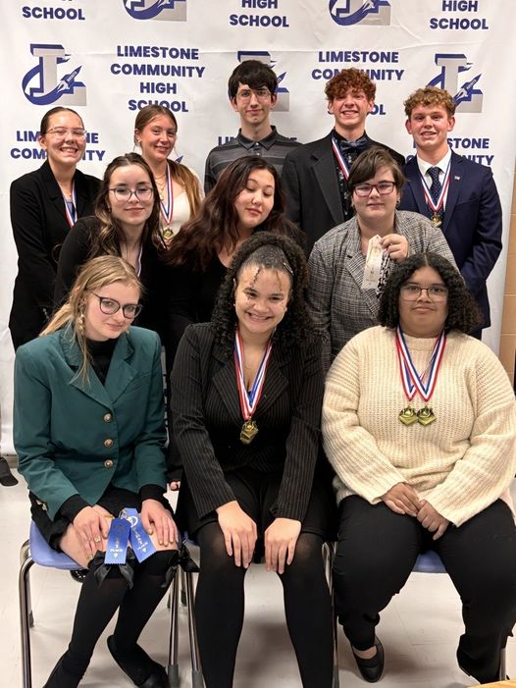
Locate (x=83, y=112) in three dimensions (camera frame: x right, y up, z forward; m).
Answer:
(-0.88, 1.17, 3.92)

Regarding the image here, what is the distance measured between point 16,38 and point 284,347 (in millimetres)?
2456

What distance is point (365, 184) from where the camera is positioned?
2684 millimetres

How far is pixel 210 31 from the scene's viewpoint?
12.7 feet

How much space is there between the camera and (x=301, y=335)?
2342 millimetres

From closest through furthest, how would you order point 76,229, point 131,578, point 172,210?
point 131,578 → point 76,229 → point 172,210

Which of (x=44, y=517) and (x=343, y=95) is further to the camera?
(x=343, y=95)

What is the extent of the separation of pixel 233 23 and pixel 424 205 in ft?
4.59

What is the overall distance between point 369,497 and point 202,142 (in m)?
2.37

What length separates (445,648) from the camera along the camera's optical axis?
8.45ft

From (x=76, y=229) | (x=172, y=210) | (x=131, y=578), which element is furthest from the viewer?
(x=172, y=210)

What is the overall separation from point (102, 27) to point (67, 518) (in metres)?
2.63

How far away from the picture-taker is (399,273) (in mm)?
2377

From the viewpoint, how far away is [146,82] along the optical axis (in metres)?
3.89

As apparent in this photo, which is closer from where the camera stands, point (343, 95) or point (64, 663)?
point (64, 663)

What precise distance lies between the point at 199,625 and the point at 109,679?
0.50 metres

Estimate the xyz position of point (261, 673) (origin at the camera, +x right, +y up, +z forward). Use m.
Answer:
(0.01, -1.04, 2.43)

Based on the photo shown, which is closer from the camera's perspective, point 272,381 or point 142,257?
point 272,381

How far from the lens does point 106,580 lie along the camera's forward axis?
2082 millimetres

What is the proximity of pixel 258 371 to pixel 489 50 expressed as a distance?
253 centimetres

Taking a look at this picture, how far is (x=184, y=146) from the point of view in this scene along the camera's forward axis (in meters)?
4.00

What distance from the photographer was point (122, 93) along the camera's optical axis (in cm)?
390

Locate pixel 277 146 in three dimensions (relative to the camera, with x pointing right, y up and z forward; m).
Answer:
(0.09, 0.94, 3.70)
